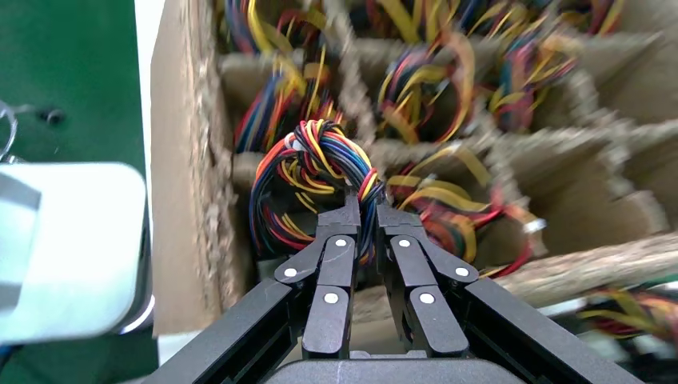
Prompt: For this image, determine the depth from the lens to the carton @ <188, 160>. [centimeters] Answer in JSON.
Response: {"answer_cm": 19.1}

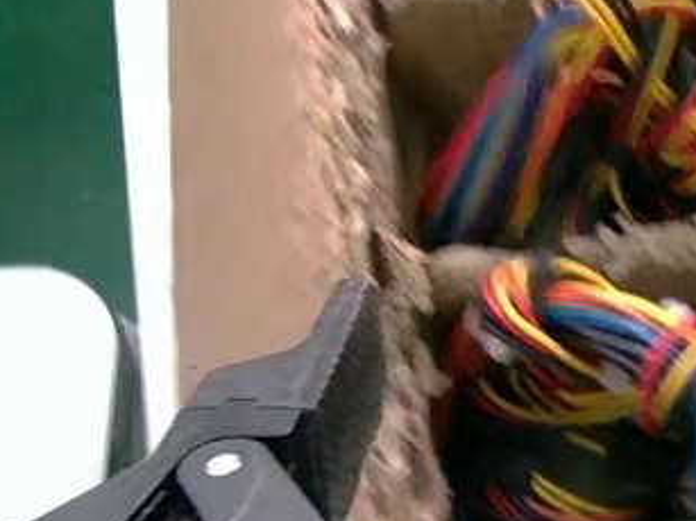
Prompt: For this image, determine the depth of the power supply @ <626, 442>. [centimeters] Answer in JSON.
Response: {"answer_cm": 19.7}

